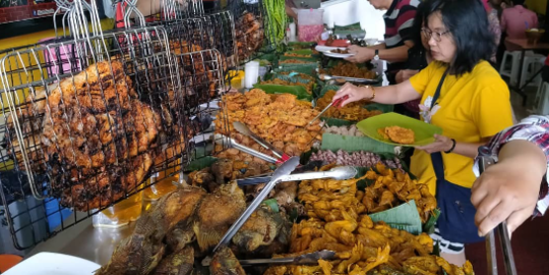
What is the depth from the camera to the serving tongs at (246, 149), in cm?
196.5
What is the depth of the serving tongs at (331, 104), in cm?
271.0
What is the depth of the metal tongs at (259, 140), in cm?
221.1
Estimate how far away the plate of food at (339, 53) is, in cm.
406.6
